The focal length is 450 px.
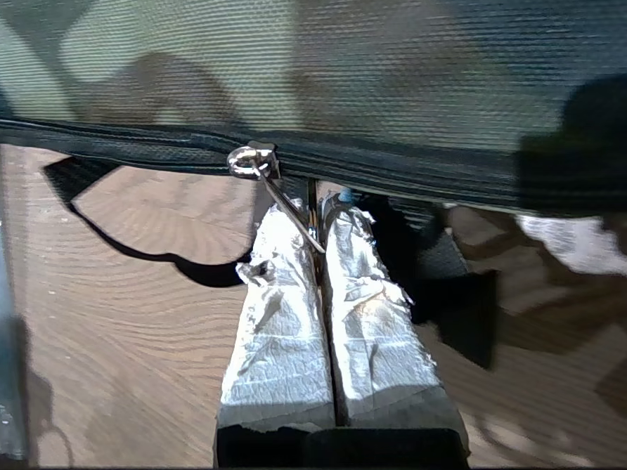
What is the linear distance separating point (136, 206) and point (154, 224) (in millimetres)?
26

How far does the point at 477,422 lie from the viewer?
0.826 feet

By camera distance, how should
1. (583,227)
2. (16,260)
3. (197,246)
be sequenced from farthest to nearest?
(16,260) → (197,246) → (583,227)

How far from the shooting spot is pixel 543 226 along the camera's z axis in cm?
22.2

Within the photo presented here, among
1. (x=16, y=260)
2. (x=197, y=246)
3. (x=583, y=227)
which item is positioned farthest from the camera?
(x=16, y=260)

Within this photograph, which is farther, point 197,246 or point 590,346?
point 197,246

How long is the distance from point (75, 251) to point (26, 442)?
9.93 inches

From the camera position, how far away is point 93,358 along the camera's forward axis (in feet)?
1.37

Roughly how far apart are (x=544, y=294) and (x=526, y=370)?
0.132ft

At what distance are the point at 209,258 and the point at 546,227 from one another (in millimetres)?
219

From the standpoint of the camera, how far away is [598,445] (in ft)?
0.74

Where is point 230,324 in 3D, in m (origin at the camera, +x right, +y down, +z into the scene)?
(-0.062, 0.066, 0.328)

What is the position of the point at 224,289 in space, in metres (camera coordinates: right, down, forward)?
(-0.066, 0.040, 0.329)

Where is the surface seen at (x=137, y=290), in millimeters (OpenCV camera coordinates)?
(-151, 48, 377)

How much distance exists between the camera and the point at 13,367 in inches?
18.88

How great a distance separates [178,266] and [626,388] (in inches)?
11.26

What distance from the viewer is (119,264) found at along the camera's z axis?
385mm

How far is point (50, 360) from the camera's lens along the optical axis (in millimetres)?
453

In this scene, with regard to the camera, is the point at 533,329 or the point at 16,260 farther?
the point at 16,260

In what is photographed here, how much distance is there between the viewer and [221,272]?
0.33 meters

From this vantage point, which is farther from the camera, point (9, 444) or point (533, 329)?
point (9, 444)

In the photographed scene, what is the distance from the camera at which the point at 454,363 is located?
0.25 metres

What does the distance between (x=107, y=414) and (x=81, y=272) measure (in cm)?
13.8
